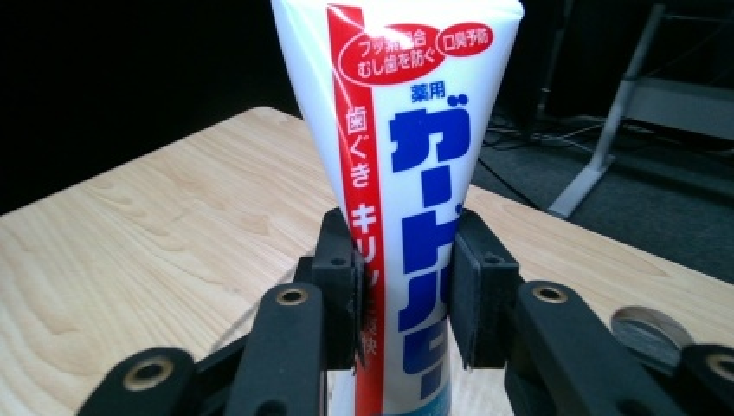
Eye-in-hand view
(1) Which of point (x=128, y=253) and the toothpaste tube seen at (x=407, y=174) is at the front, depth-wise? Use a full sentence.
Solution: Checking point (x=128, y=253) against the toothpaste tube seen at (x=407, y=174), the one with less depth is the toothpaste tube seen at (x=407, y=174).
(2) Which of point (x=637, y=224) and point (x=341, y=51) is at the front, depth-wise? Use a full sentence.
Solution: Checking point (x=637, y=224) against point (x=341, y=51), the one with less depth is point (x=341, y=51).
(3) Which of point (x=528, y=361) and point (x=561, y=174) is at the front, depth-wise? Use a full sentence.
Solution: Checking point (x=528, y=361) against point (x=561, y=174), the one with less depth is point (x=528, y=361).
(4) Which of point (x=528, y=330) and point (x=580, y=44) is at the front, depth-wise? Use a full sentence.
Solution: Checking point (x=528, y=330) against point (x=580, y=44), the one with less depth is point (x=528, y=330).
